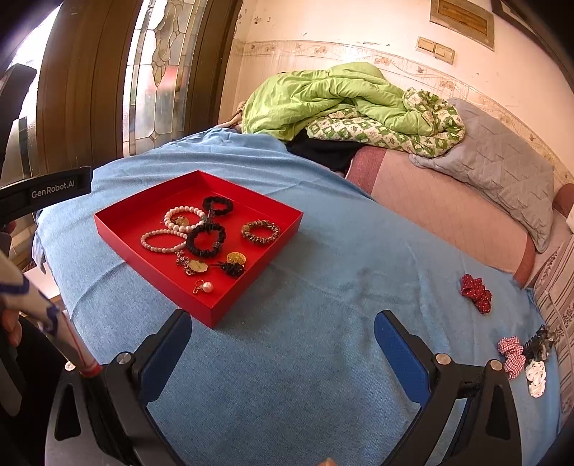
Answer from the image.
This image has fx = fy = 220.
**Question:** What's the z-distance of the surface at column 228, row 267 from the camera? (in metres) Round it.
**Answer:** 0.26 m

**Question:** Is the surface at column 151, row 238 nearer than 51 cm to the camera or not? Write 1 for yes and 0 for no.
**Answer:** 1

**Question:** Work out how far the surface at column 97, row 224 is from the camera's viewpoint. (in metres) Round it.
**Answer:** 0.23 m

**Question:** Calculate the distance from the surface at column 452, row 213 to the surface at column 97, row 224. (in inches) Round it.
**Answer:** 34 in

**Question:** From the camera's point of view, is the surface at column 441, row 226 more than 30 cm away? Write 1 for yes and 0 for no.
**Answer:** 1

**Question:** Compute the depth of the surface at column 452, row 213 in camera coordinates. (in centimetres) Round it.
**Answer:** 53 cm

